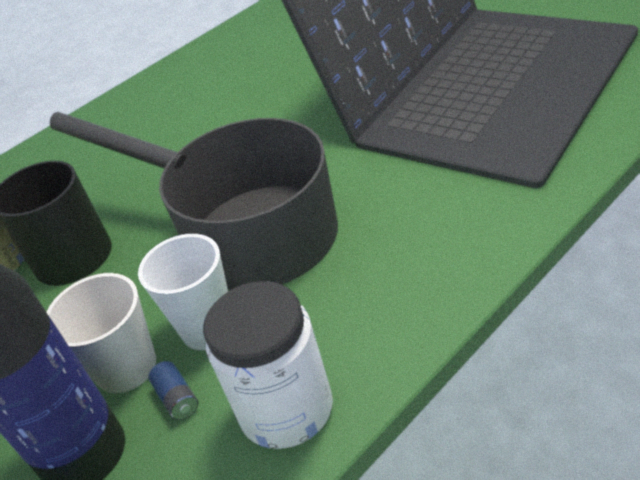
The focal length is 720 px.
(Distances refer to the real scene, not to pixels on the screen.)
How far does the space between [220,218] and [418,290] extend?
0.835ft

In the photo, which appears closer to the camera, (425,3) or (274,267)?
(274,267)

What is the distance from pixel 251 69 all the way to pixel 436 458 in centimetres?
82.2

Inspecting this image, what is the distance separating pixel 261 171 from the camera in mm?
828

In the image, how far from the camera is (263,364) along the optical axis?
51.4 cm

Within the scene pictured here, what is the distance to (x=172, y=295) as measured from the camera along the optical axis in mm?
615

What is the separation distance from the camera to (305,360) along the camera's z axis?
536mm

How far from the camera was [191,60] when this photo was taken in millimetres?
1128

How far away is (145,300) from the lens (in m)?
0.747

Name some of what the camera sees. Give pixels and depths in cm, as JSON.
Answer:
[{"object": "mug", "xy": [55, 228], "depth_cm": 74.2}, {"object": "cup", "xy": [180, 272], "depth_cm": 68.4}]

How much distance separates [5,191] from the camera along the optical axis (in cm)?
77.7

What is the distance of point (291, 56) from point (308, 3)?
0.909 feet

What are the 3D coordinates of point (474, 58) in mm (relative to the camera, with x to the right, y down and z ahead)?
(203, -239, 952)

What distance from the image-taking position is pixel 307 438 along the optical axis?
58.1cm

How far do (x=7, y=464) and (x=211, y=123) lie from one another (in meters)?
0.513

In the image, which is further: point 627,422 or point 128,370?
point 627,422

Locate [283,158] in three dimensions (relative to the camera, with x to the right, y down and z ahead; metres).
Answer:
(-0.041, -0.091, 0.810)

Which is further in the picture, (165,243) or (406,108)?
(406,108)
